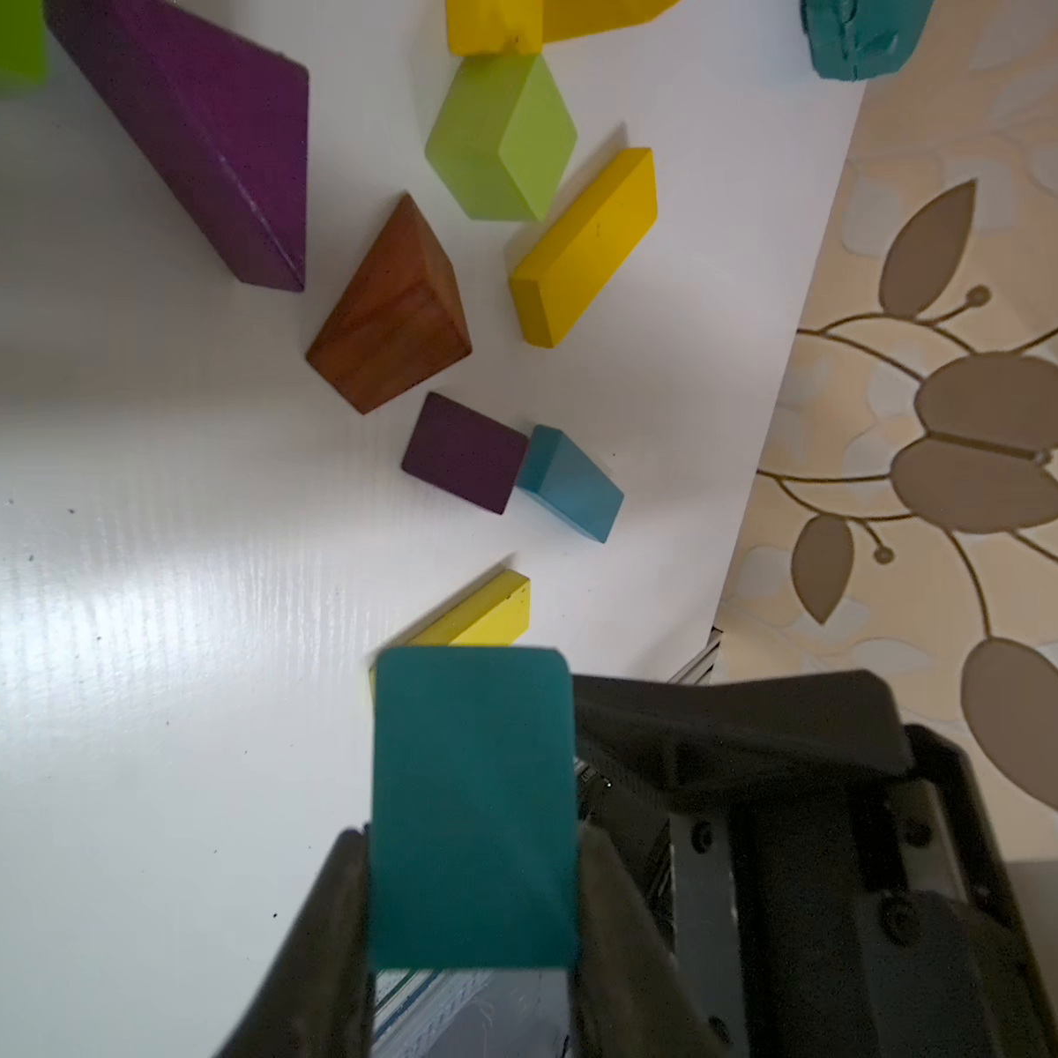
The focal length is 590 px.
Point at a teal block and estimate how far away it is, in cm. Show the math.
Position in the image: (472, 828)
Opposite edges: (372, 808), (575, 806)
Span in pixels = sqrt((575 - 372)**2 + (808 - 806)**2) = 203 px
Actual span ~ 2.8 cm
Depth = focal length * actual span / span in pixels = 590 * 2.8 / 203 = 8.1 cm
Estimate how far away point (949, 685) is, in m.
0.570
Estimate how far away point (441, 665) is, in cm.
8.6
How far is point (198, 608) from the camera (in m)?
0.169
